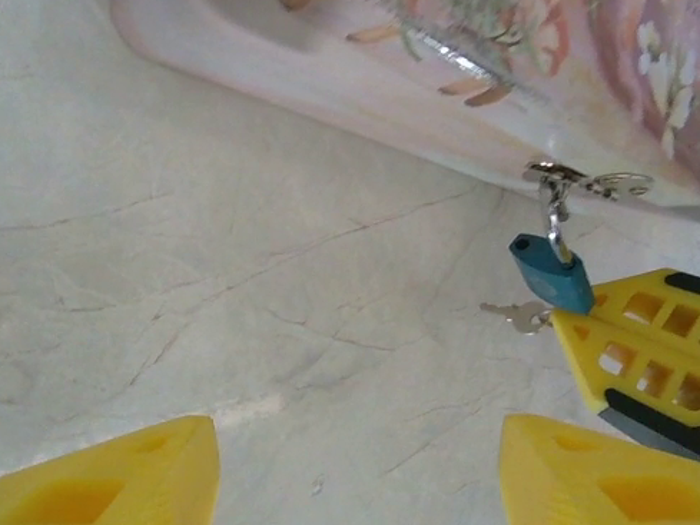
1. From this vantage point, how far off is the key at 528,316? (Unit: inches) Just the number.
8.6
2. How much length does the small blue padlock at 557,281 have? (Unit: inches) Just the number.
1.4
